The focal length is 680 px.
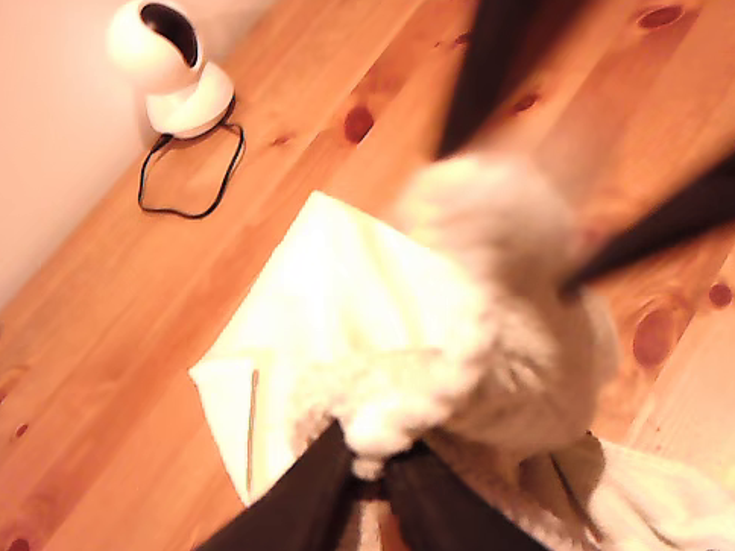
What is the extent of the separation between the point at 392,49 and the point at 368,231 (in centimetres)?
19.8

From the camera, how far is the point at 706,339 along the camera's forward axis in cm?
36.2

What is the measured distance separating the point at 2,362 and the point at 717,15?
0.607 m

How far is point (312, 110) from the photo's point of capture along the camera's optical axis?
59.6 cm

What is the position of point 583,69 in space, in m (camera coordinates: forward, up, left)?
(0.500, 0.148, -0.154)

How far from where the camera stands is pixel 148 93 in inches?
23.73

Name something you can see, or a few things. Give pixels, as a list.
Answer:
- towel (485,302)

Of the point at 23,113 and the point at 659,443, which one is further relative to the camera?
the point at 23,113

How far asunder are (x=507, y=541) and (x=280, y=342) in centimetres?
38.9

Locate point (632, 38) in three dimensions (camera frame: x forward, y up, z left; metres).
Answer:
(0.497, 0.168, -0.187)

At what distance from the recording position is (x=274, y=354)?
0.461m

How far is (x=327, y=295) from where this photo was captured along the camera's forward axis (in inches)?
18.56

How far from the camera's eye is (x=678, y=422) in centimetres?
34.5

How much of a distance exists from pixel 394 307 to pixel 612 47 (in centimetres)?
24.8

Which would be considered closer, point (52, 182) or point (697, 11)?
point (697, 11)

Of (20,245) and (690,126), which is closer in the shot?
(690,126)

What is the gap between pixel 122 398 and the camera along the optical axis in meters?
0.498

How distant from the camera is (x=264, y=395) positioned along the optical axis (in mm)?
444
